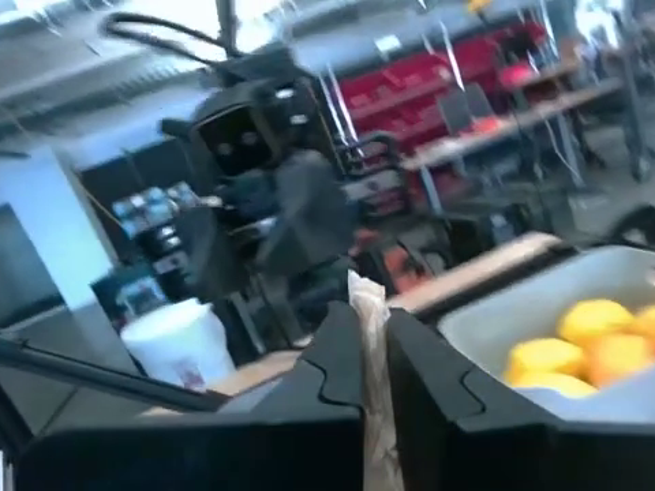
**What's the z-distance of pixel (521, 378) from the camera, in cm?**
35.4 cm

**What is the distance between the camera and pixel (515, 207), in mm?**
2042 mm

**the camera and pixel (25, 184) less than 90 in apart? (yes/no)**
no

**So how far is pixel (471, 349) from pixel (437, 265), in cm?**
206.0 cm

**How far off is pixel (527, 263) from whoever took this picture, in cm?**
60.4 cm

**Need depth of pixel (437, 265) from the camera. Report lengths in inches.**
94.8 in

